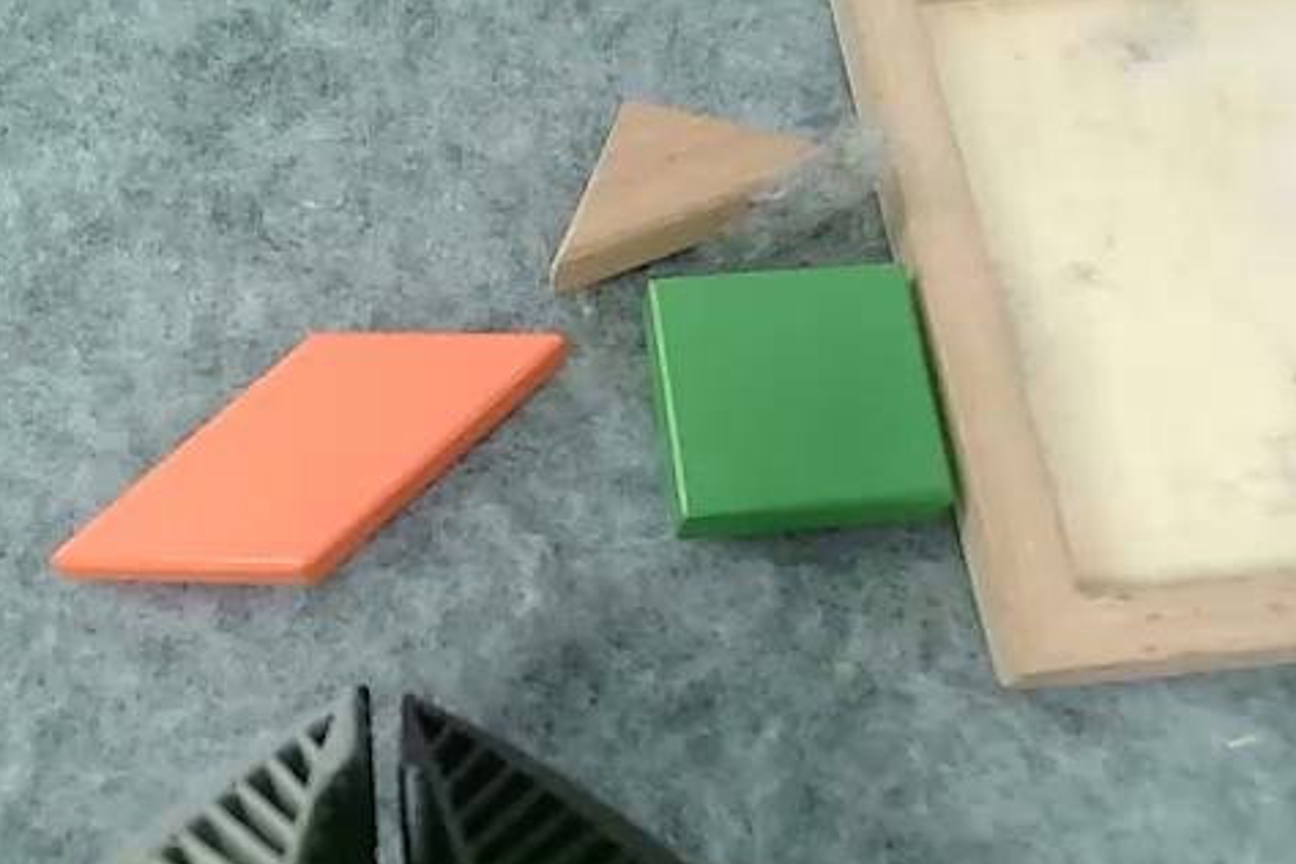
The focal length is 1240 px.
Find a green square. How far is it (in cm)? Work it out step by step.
Location: (799, 395)
Opposite edges: (658, 412), (935, 384)
Span in the image = √((935 − 658)² + (412 − 384)²) = 278 px
Actual span ≈ 3.4 cm
Distance = focal length × actual span / span in the image = 1240 × 3.4 / 278 = 15.2 cm
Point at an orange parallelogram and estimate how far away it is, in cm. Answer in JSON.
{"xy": [313, 457], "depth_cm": 15.7}
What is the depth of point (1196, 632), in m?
0.146
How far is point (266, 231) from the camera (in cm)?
17.3
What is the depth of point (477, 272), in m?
0.170
